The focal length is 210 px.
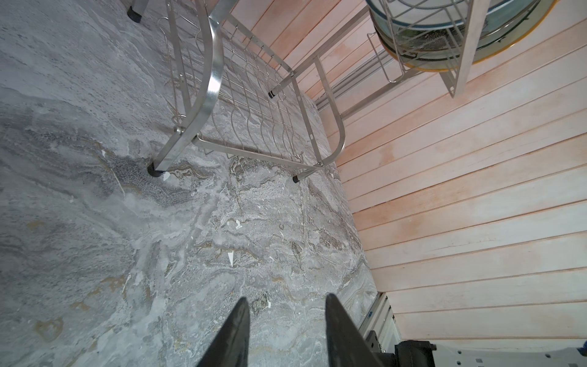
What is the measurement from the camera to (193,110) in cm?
18.3

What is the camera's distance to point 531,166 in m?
0.54

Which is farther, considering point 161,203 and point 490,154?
point 490,154

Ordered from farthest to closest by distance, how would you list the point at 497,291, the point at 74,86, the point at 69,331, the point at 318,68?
the point at 497,291 → the point at 318,68 → the point at 74,86 → the point at 69,331

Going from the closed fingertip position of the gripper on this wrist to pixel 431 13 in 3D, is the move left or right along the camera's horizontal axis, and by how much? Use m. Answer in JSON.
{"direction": "right", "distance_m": 0.149}

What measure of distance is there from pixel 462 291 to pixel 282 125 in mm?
690

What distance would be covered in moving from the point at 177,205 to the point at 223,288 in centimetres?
11.3

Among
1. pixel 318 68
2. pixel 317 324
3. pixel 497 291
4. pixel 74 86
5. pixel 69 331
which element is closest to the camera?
pixel 69 331

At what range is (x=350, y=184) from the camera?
30.93 inches

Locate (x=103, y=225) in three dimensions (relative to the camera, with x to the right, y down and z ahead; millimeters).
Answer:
(-172, 33, 192)

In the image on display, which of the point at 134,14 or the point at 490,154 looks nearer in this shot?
the point at 134,14

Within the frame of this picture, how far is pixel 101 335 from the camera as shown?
0.548 feet

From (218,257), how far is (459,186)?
0.70 meters

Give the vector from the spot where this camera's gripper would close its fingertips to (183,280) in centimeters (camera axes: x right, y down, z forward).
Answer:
(-11.7, 4.6, 13.3)

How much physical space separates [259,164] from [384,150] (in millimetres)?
519

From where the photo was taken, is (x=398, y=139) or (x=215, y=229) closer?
(x=215, y=229)

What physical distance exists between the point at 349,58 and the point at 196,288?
0.77 m

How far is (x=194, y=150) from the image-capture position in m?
0.30

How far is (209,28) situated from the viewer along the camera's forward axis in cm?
16.9

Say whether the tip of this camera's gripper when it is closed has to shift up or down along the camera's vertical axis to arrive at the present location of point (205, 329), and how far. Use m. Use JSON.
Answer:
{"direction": "down", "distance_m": 0.098}

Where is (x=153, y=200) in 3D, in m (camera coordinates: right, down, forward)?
(-0.152, 0.013, 0.233)

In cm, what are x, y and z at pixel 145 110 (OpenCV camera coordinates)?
(-18.1, -9.1, 26.0)

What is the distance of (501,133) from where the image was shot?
0.57 meters

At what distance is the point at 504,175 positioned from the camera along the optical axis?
564 millimetres

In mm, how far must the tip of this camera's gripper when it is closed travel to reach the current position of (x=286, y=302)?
272

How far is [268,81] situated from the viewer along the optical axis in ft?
1.82

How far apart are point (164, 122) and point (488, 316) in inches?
34.95
